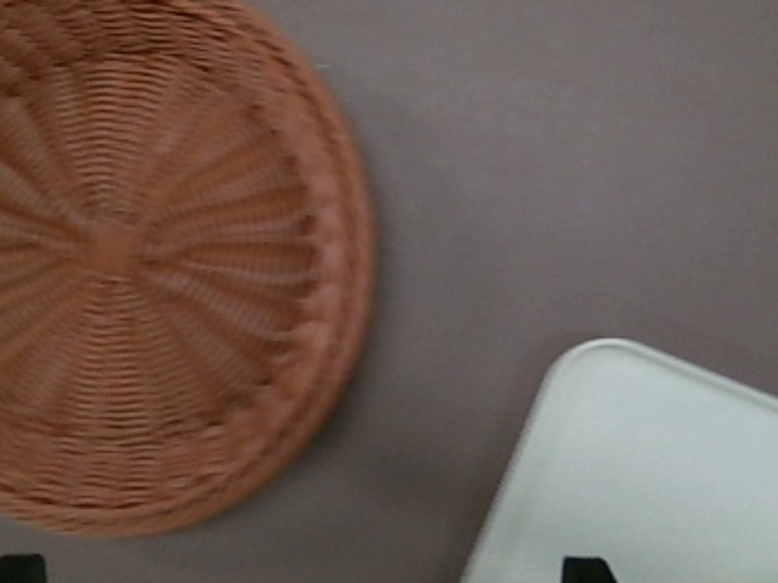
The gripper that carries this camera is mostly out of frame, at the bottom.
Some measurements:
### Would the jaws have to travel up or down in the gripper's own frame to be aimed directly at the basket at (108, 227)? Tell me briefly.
It's up.

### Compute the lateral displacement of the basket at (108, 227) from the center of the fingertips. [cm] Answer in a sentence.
The TCP must translate sideways to align with the basket at (108, 227), by 13.4 centimetres left.

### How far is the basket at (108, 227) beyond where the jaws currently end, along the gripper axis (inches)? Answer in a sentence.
Along the gripper's pointing direction, the basket at (108, 227) lies ahead of the fingertips by 12.9 inches.

